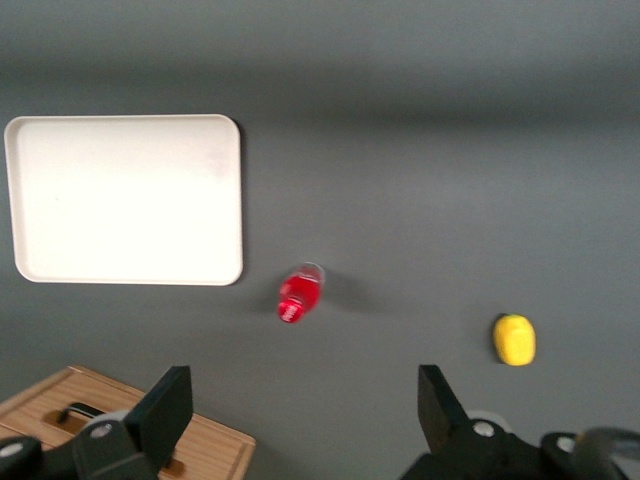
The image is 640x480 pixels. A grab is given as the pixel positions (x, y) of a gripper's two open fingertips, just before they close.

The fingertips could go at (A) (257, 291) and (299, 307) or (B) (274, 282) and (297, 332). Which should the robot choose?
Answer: B

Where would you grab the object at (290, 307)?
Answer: [[275, 290], [316, 308]]

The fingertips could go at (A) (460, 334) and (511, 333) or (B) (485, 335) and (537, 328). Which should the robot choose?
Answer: B

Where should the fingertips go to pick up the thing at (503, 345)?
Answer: [[485, 340], [538, 333]]

